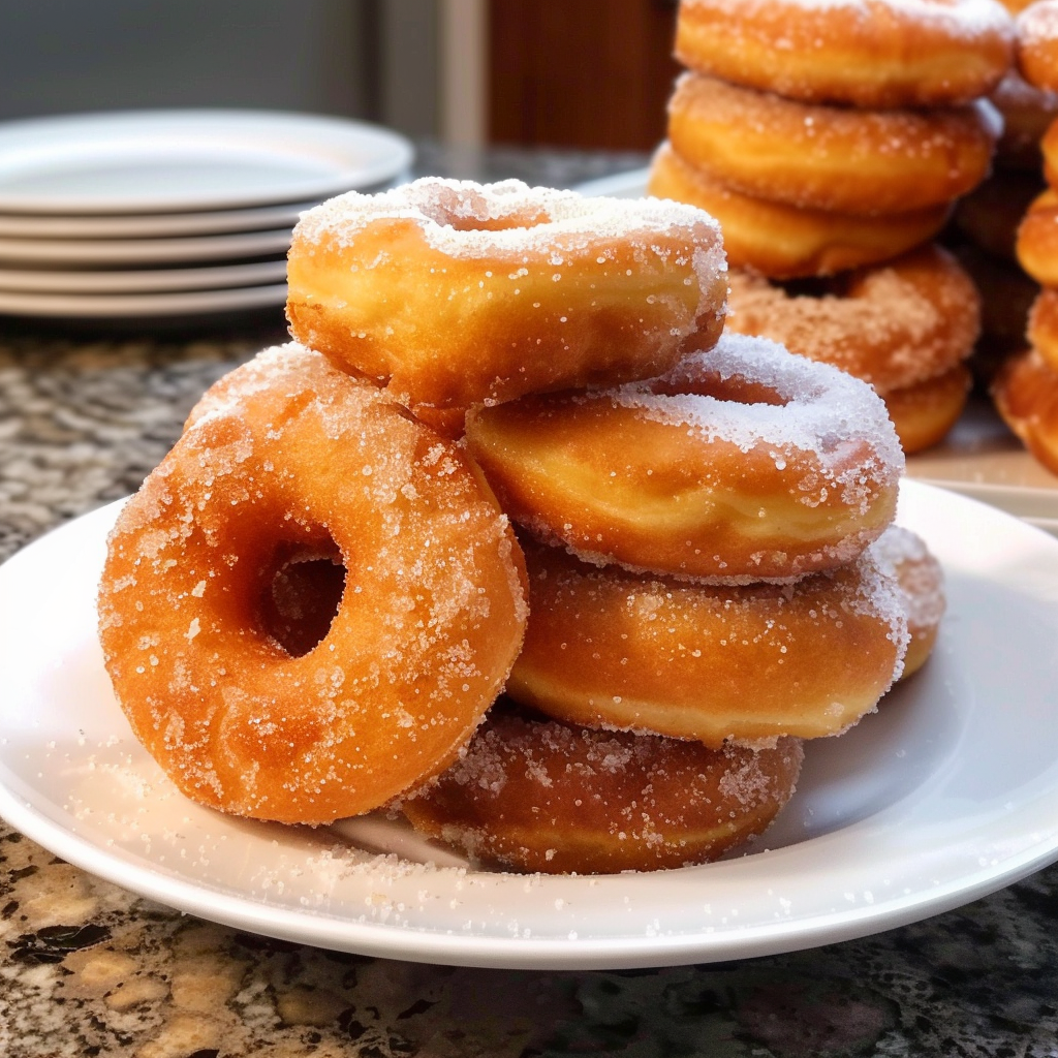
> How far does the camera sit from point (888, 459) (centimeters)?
Approximately 43.5 cm
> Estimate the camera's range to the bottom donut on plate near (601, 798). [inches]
Approximately 16.7 in
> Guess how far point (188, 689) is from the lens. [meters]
Approximately 0.415 m
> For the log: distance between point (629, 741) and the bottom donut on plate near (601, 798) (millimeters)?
Approximately 17 mm
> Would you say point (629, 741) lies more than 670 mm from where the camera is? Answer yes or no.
No
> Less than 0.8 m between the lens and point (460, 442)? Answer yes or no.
Yes
